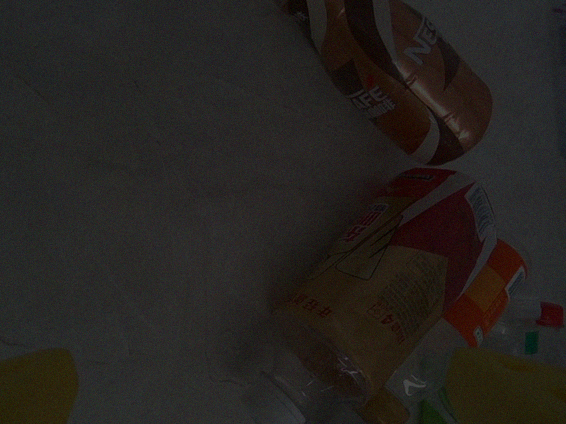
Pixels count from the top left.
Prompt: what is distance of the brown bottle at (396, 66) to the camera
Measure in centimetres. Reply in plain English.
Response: About 19.3 cm from the camera.

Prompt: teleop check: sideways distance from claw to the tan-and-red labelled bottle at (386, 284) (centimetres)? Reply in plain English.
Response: About 6.3 cm right, I think.

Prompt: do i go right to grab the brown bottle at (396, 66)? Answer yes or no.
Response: yes

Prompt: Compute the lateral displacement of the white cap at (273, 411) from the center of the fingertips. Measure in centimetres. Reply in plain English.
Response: About 0.6 cm right.

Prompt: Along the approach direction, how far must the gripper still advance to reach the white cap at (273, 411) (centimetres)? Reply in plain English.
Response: Approx. 4.6 cm.

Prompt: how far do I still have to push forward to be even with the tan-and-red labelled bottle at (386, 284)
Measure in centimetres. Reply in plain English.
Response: Around 8.5 cm forward.

